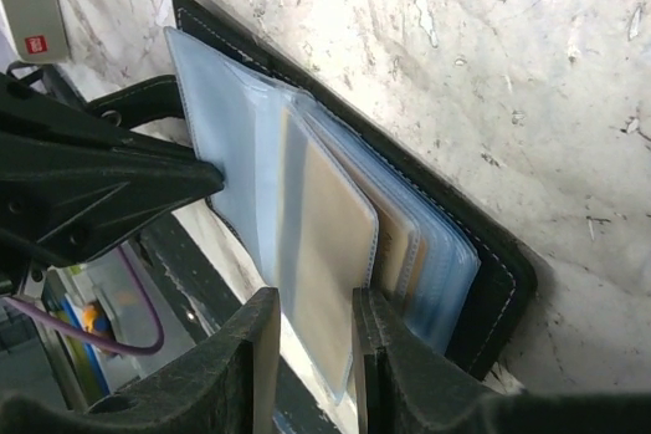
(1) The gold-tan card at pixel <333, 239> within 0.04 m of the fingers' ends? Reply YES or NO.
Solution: YES.
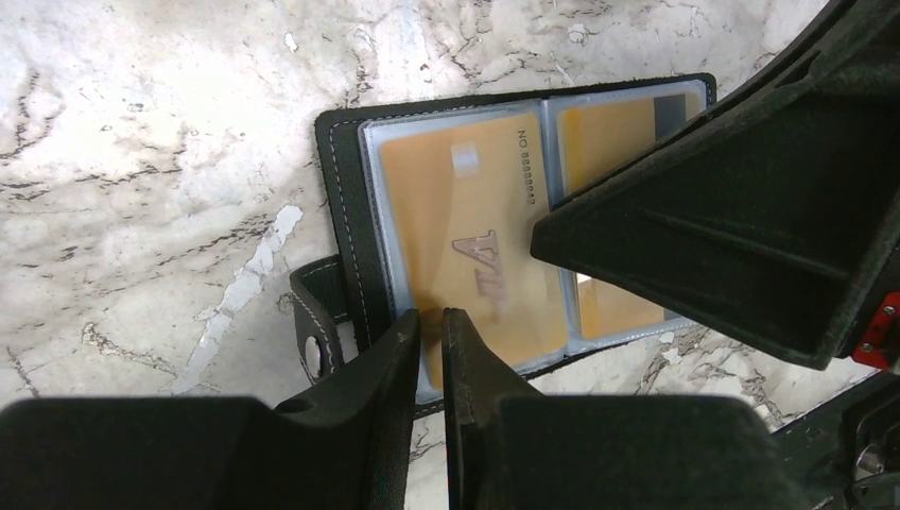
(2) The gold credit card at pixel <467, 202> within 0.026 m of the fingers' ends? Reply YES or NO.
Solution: NO.
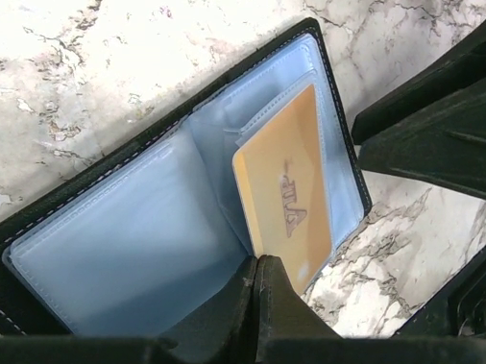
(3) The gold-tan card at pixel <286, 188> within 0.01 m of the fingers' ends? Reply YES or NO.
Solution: NO.
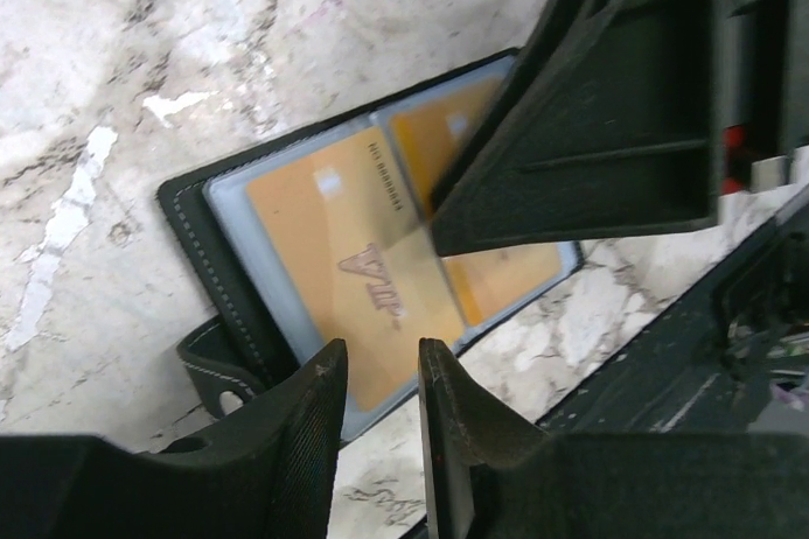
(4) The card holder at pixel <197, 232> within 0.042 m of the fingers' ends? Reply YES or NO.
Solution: NO.
